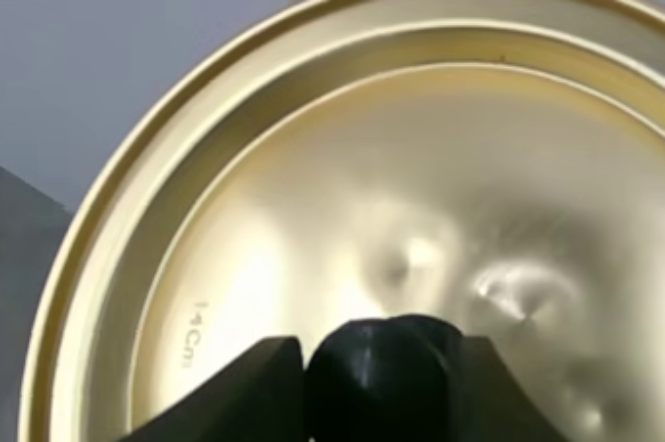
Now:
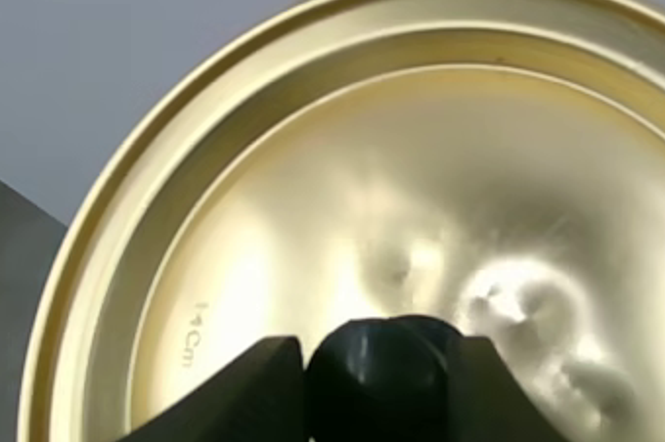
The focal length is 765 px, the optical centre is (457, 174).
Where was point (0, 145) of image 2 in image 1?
out of view
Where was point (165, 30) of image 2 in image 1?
out of view
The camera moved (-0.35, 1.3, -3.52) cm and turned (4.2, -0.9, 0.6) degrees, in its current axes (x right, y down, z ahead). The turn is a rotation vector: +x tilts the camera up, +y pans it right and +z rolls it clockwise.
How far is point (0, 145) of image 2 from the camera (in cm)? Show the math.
Same point in image 1: out of view, so can't triangulate
Depth ≈ 50.0 cm
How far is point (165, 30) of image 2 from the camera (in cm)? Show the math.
Same point in image 1: out of view, so can't triangulate
Depth ≈ 39.2 cm
